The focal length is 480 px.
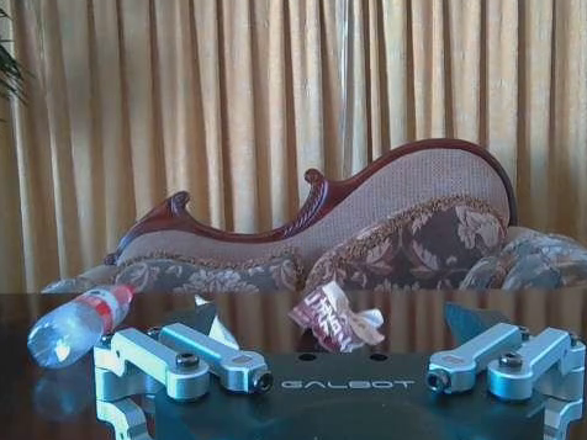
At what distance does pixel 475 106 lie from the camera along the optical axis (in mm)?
2426

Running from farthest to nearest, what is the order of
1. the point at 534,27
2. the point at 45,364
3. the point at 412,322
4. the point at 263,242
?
the point at 534,27 → the point at 263,242 → the point at 412,322 → the point at 45,364

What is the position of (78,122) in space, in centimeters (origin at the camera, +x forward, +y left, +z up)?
(260.1, 115.4, 52.6)

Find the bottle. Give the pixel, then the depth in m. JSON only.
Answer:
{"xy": [79, 324], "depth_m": 0.575}

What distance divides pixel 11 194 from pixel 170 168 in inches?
35.56

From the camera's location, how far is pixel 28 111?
2613 millimetres

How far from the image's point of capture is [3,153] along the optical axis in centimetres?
265.2

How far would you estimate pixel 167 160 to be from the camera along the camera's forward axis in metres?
2.611

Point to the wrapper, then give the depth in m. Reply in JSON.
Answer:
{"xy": [336, 318], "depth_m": 0.566}

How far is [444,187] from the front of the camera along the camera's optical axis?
1.857 metres

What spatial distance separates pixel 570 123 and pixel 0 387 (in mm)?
2619

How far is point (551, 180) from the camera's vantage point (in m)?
2.432

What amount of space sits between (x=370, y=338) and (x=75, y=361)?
1.141 ft

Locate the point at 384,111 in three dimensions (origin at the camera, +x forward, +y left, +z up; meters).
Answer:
(2.475, -0.474, 0.565)

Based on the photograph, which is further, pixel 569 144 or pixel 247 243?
pixel 569 144

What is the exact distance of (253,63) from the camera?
246.1 centimetres

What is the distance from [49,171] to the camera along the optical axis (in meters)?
2.651

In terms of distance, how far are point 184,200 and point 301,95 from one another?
2.779ft

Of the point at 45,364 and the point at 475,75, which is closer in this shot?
the point at 45,364
